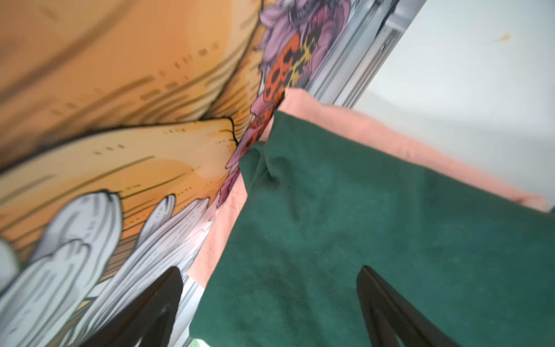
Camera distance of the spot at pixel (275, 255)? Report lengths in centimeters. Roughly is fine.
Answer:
16 cm
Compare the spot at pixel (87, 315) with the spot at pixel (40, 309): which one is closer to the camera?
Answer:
the spot at pixel (40, 309)
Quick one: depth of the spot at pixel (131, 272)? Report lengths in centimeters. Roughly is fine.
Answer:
14 cm
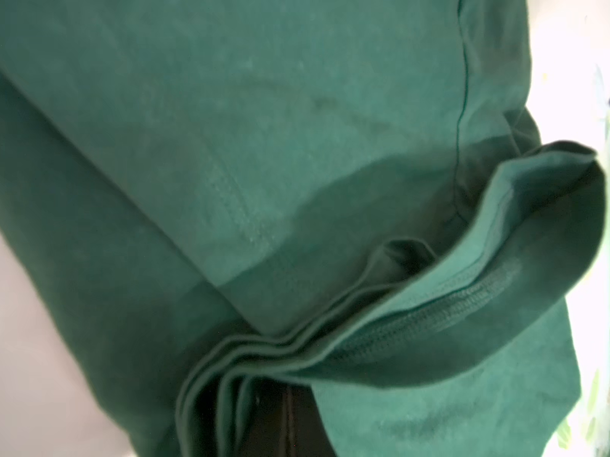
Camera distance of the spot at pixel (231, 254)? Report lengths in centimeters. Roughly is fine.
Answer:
8 cm
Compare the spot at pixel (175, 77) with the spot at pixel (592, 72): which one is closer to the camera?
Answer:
the spot at pixel (175, 77)
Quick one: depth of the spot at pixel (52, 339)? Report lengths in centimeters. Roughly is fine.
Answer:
7 cm
